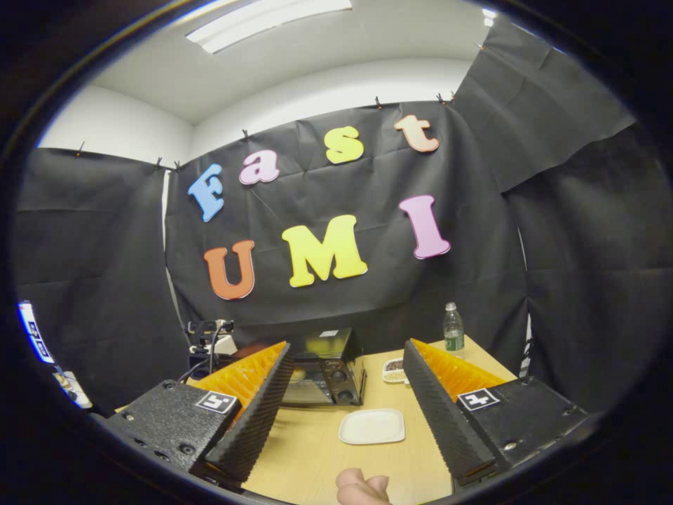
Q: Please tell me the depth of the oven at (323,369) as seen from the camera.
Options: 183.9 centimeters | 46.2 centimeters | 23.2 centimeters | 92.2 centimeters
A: 46.2 centimeters
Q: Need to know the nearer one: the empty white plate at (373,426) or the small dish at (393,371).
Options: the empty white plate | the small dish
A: the empty white plate
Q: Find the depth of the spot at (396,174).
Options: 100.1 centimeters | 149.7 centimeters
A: 100.1 centimeters
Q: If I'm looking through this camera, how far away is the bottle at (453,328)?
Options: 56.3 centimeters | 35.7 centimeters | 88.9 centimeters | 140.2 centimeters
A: 56.3 centimeters
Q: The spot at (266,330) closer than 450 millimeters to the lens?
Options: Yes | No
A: No
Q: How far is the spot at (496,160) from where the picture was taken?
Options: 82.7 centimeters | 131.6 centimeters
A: 82.7 centimeters
